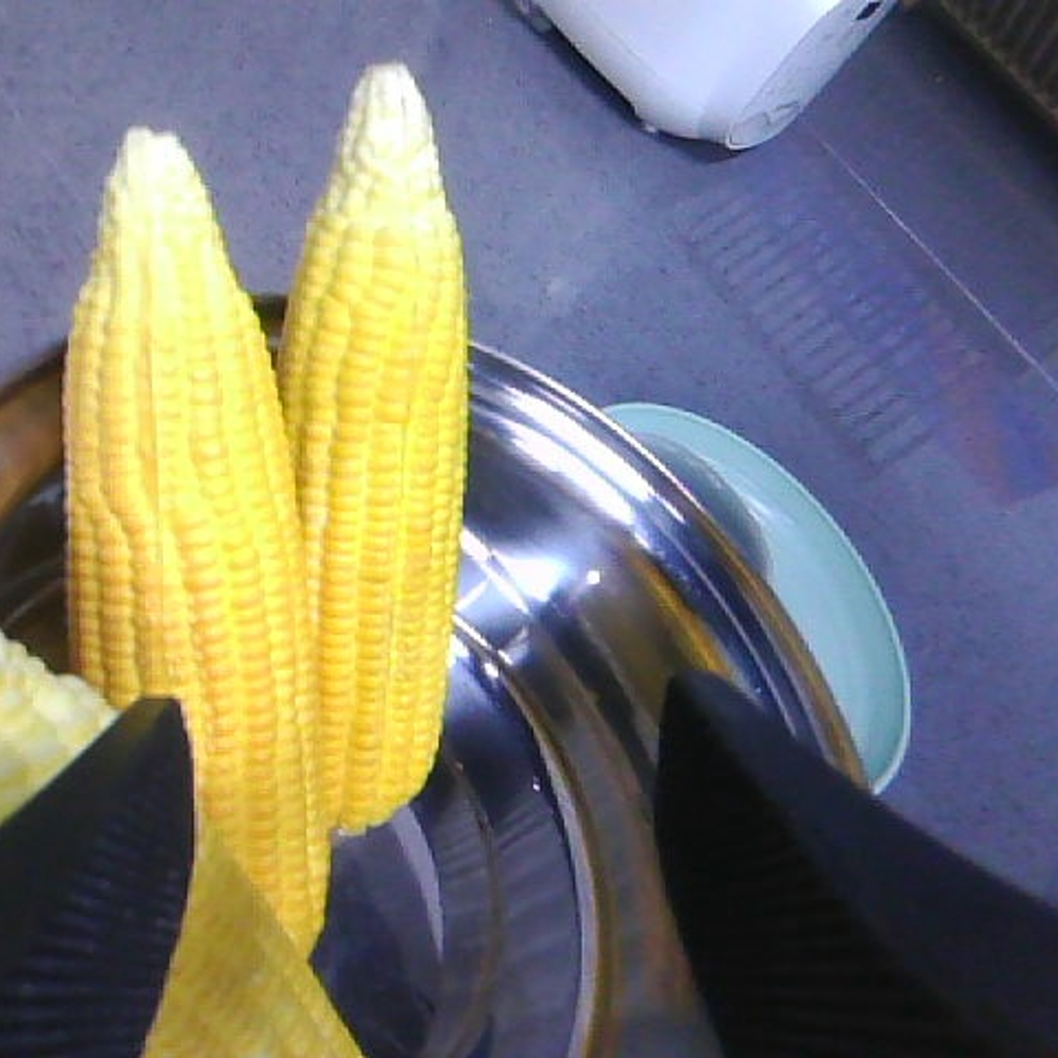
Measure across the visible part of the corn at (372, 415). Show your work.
Physical span ≈ 17.6 cm
Endpoints: (372, 69), (372, 823)
Span in pixels = 823 - 69 = 754 px
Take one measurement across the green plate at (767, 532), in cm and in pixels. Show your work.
Physical span ≈ 17.9 cm
Endpoints: (681, 410), (909, 731)
Span in pixels = √((909 - 681)² + (731 - 410)²) = 394 px
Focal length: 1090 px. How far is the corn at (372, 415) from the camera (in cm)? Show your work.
Depth = focal length · physical span / span in pixels = 1090 · 17.6 / 754 = 25.4 cm
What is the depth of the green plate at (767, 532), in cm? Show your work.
Depth = focal length · physical span / span in pixels = 1090 · 17.9 / 394 = 49.5 cm
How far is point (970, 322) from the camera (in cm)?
87.1
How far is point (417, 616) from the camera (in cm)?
26.5
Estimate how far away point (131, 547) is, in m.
0.214
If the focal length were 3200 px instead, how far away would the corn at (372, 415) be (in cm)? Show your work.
Depth = focal length · physical span / span in pixels = 3200 · 17.6 / 754 = 74.7 cm
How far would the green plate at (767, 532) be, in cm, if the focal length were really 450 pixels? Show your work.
Depth = focal length · physical span / span in pixels = 450 · 17.9 / 394 = 20.4 cm
